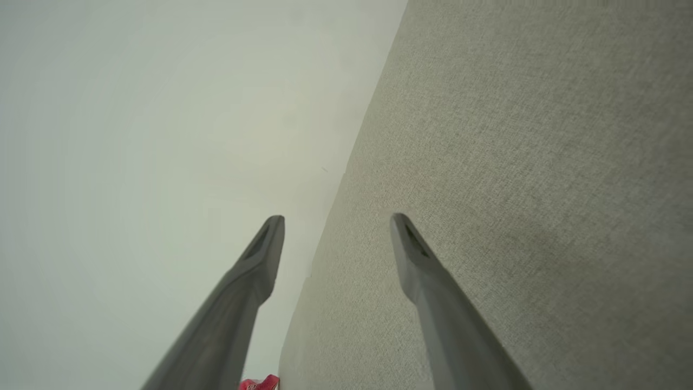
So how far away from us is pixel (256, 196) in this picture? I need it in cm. Approximately 68.7 centimetres.
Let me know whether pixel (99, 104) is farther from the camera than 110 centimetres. No.
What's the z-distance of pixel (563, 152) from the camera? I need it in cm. Close to 12.9 centimetres.
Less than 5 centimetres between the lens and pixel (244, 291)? No.
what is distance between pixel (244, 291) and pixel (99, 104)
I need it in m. Estimated: 0.699 metres.
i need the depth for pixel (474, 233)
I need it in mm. That's 170 millimetres.
